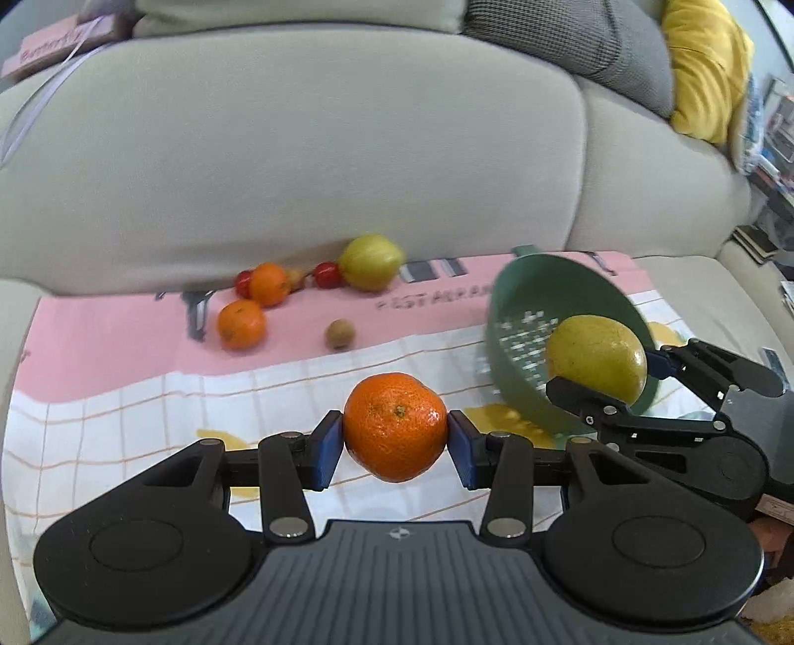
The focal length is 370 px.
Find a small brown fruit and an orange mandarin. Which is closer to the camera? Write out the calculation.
Small brown fruit: at (340, 333), depth ≈ 34.6 cm
Orange mandarin: at (395, 425), depth ≈ 13.1 cm
Compare the depths: 13.1 < 34.6
Answer: orange mandarin
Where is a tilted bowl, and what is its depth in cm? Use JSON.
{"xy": [516, 297], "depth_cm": 39.5}
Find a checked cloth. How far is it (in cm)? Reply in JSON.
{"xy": [149, 412], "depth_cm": 25.8}
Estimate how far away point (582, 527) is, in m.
0.056
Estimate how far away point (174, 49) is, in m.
0.249
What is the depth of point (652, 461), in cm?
12.8
